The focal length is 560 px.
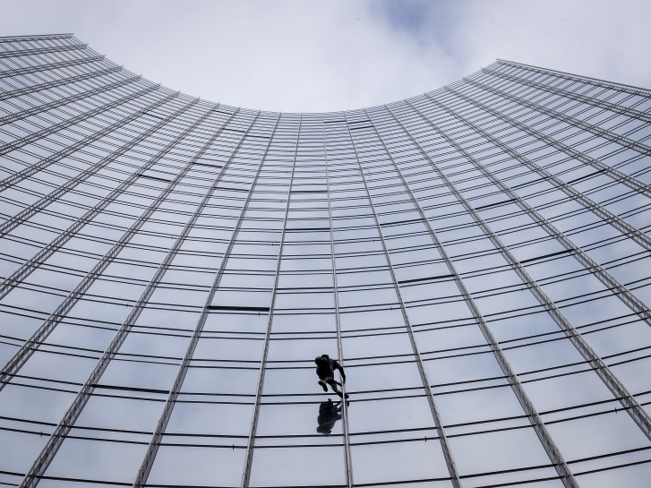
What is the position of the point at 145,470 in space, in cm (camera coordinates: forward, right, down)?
(1634, -526, 663)

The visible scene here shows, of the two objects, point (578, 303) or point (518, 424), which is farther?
point (578, 303)

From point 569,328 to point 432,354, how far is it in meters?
5.30

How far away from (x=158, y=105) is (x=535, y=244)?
1749 inches

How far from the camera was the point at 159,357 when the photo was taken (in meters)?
21.7

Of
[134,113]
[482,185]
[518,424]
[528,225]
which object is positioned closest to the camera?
[518,424]

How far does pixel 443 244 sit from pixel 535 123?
19050 mm

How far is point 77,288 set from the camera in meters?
25.3

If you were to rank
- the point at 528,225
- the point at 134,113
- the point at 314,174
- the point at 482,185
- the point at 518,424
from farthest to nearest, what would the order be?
1. the point at 134,113
2. the point at 314,174
3. the point at 482,185
4. the point at 528,225
5. the point at 518,424

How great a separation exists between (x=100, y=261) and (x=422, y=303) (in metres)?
15.9

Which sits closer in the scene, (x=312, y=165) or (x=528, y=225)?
(x=528, y=225)

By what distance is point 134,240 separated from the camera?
30.7 meters

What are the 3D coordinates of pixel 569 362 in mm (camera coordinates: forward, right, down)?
(19839, 8664, 4204)

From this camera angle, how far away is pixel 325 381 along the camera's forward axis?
19063mm

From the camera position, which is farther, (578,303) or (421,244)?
(421,244)

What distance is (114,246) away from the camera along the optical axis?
2954 cm

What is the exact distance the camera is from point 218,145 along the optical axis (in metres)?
50.5

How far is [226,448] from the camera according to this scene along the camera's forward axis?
17.4 m

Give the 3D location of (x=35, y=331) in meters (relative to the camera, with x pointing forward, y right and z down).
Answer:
(21.73, -11.28, 3.41)

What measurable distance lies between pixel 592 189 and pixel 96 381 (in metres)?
26.9

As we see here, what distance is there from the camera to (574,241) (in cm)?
2739

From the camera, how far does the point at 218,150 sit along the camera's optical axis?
160ft

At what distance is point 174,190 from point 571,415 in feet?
95.9
